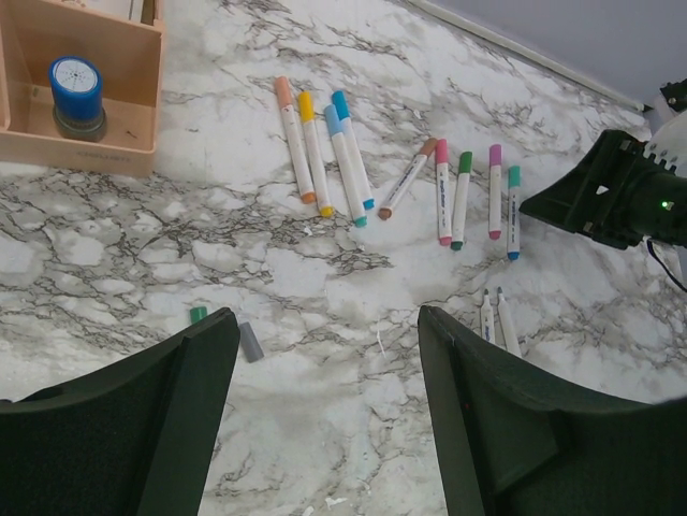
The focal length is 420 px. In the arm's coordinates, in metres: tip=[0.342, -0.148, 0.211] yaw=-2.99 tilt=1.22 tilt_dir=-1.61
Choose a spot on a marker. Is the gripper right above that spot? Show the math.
Marker: at (421, 158)
Going straight down, the gripper lands at: (217, 356)
Offset right in the picture ≈ 0.191 m
Offset up in the picture ≈ 0.212 m
Picture right, in the arm's axes = (cos(yaw), sin(yaw)) = (cos(-2.99), sin(-2.99)) = (-0.989, -0.151)
Picture up, in the arm's axes = (-sin(yaw), cos(yaw)) = (0.151, -0.989)
Move = offset right · picture right + offset up · picture up = 0.191 · (-0.989, -0.151) + 0.212 · (0.151, -0.989) = (-0.157, -0.239) m
Goal = tip + move = (0.342, -0.148) + (-0.157, -0.239) = (0.185, -0.387) m
Length of the move = √((-0.157)² + (-0.239)²) = 0.286 m
Lined up (within 0.02 m)? 0.286 ≥ 0.02, so no
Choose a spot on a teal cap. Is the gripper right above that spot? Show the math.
Teal cap: at (513, 172)
Going straight down, the gripper lands at: (217, 356)
Offset right in the picture ≈ 0.335 m
Offset up in the picture ≈ 0.232 m
Picture right, in the arm's axes = (cos(yaw), sin(yaw)) = (cos(-2.99), sin(-2.99)) = (-0.989, -0.151)
Picture up, in the arm's axes = (-sin(yaw), cos(yaw)) = (0.151, -0.989)
Move = offset right · picture right + offset up · picture up = 0.335 · (-0.989, -0.151) + 0.232 · (0.151, -0.989) = (-0.296, -0.280) m
Goal = tip + move = (0.342, -0.148) + (-0.296, -0.280) = (0.046, -0.428) m
Length of the move = √((-0.296)² + (-0.280)²) = 0.407 m
Lined up (within 0.02 m)? 0.407 ≥ 0.02, so no
